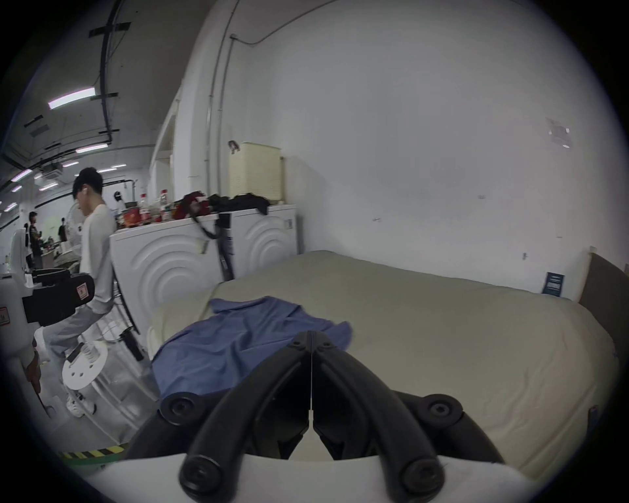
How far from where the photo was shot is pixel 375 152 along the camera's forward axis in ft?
3.419

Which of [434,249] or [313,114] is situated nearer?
[434,249]

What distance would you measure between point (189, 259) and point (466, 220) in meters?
1.489

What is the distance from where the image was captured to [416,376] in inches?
12.96

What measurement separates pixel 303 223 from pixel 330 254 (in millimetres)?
415

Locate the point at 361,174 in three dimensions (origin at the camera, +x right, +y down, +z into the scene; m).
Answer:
(0.311, -0.515, 1.138)

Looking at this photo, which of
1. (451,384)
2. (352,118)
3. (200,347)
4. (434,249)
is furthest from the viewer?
(352,118)

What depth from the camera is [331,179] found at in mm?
1284

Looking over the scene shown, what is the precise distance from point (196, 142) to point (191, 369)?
6.198 feet

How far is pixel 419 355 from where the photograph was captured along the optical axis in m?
0.391

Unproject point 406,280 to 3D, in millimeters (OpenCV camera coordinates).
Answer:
(452, 141, 844)

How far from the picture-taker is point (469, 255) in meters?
0.830

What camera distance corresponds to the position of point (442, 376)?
30.9 cm

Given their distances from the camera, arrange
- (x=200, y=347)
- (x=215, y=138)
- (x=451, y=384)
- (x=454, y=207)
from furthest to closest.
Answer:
1. (x=215, y=138)
2. (x=454, y=207)
3. (x=200, y=347)
4. (x=451, y=384)

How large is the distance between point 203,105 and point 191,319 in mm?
1996

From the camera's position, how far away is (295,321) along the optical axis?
1.850 feet

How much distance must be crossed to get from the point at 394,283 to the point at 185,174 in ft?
6.583

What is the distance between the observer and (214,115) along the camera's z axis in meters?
1.398

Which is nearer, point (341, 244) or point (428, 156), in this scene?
point (428, 156)

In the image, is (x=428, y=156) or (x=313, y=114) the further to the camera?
(x=313, y=114)

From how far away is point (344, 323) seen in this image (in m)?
0.530

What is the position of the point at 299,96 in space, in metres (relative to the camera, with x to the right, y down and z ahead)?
(-0.134, -1.346, 1.241)

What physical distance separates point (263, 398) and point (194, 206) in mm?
974
